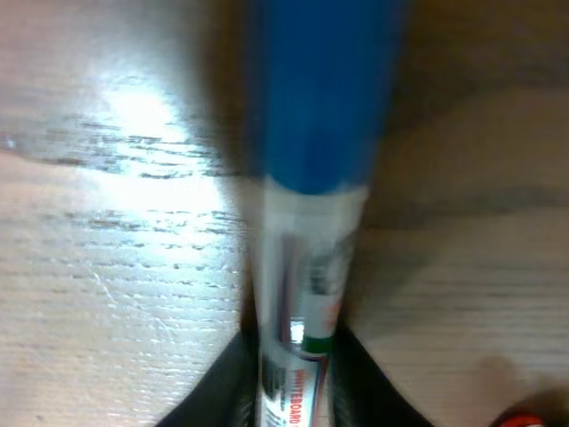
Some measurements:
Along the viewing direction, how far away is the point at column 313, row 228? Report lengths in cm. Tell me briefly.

Measured from the camera, the point at column 313, row 228 is 7.0 cm away.

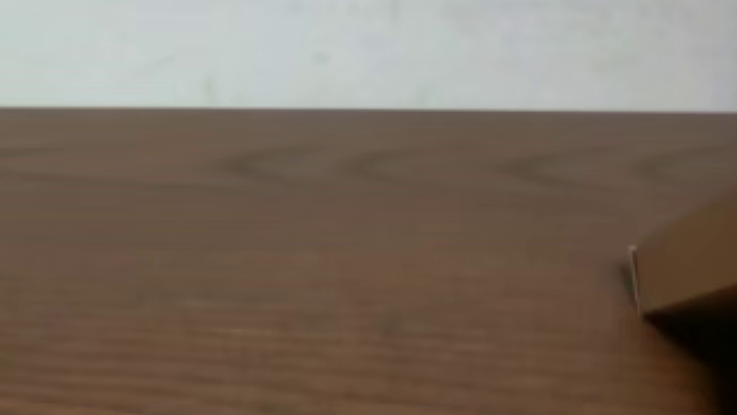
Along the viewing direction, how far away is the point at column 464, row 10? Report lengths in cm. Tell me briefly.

Measured from the camera, the point at column 464, row 10 is 56.7 cm away.

